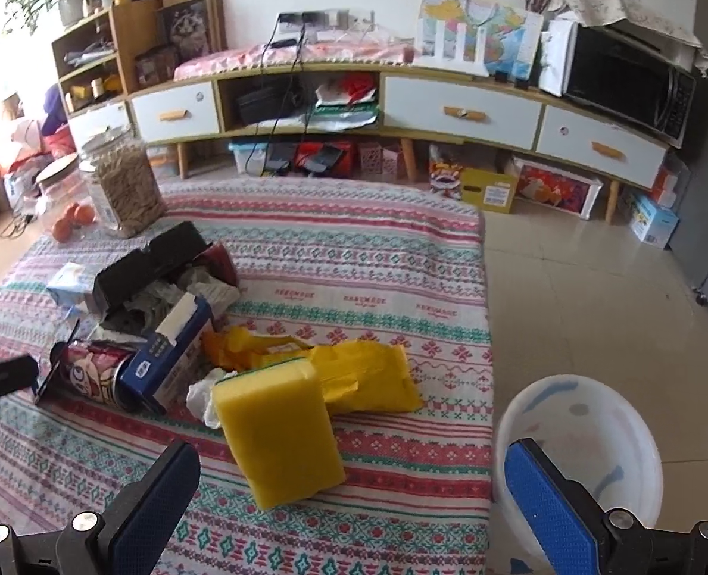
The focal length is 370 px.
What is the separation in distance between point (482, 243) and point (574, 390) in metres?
0.24

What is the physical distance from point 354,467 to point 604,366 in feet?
2.42

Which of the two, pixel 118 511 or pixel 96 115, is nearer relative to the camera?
pixel 118 511

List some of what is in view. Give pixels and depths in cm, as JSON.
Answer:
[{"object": "yellow bag", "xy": [351, 374], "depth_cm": 26.1}, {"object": "low cabinet", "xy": [411, 103], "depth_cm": 97.8}, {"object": "white bin", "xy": [578, 455], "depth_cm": 31.2}, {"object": "yellow sponge", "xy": [280, 430], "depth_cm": 17.9}]

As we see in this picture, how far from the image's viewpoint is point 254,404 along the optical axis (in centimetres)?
17.6

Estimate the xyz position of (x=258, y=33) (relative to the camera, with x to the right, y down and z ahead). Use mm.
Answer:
(-351, -972, 1108)

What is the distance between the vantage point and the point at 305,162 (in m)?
1.15

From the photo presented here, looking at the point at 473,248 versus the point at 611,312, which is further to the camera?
the point at 611,312

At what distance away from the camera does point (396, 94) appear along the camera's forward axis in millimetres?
968

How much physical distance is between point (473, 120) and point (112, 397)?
108.4 centimetres

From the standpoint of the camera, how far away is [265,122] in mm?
1125

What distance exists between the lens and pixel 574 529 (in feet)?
0.18

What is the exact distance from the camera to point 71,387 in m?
0.27

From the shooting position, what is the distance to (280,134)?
1156 mm

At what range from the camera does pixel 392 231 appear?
461 mm

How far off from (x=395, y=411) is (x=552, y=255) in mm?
966

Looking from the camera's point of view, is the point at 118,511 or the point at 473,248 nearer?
the point at 118,511

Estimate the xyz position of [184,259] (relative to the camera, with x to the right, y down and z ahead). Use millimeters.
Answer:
(-142, -27, 286)
